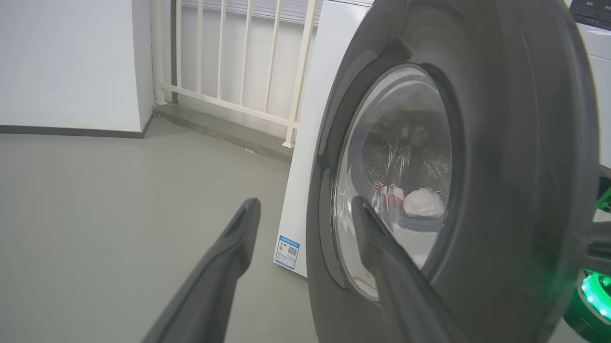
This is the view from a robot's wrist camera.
How much more distant than the spot at <267, 275> is the spot at <256, 160>?
1) 0.99 metres
2) 1.42 metres
3) 0.69 metres
4) 0.48 metres
Answer:
3
How far is the spot at <136, 158> from where the picture was taken?
1) 2.28 metres
2) 1.16 metres
Answer:
2
Determine whether the spot at <121, 266> is positioned farther from the camera than the spot at <221, 95>.
1) Yes
2) No
Answer:
2
Please tell me the depth of the spot at <184, 24> as seen from the camera.
1) 2.25 metres
2) 1.31 metres
Answer:
2
The spot at <267, 275> from the spot at <256, 160>, distance?
1) 0.56 metres
2) 1.14 metres
3) 0.40 metres
4) 0.80 metres
Answer:
4
